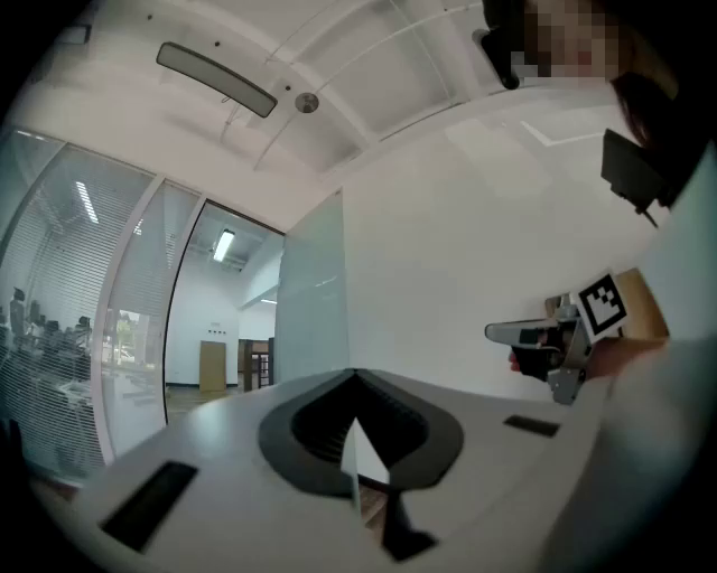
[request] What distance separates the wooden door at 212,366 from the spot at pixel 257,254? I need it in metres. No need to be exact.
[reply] about 3.0m
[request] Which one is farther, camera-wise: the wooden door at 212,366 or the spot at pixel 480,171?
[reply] the wooden door at 212,366
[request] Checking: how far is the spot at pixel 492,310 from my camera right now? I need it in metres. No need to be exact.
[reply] about 0.7m
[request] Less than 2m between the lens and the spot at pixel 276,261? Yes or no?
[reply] no
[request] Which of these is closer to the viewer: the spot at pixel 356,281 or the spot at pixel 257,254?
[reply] the spot at pixel 356,281
